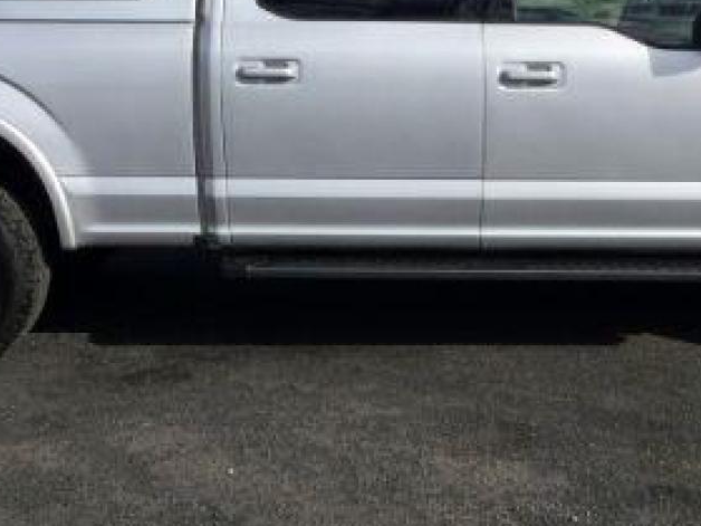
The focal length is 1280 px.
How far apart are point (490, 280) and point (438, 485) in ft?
8.05

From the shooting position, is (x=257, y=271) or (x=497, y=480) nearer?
(x=497, y=480)

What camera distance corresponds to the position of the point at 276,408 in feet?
16.0

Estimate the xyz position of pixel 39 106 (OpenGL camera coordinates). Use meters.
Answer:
(-1.23, 0.62, -5.07)

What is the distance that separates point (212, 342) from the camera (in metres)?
5.68

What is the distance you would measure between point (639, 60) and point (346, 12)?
45.9 inches

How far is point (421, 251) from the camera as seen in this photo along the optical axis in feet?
17.1

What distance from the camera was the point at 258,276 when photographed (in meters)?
5.20

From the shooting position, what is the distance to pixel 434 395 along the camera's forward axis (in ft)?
16.3

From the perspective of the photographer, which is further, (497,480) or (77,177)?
(77,177)

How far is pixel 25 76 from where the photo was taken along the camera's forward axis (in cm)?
503

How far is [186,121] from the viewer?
5.06 meters

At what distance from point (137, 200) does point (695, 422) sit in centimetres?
232

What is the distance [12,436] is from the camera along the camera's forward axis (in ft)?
15.3

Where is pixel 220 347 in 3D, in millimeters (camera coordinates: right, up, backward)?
(-558, -359, -5602)

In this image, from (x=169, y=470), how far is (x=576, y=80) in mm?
2114

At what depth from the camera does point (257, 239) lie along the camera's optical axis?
5214mm

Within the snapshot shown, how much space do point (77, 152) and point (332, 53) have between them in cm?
109

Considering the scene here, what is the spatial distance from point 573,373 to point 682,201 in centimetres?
82

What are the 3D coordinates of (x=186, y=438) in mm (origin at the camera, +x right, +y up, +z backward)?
(-570, -607, -4594)

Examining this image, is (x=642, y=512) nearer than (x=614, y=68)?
Yes
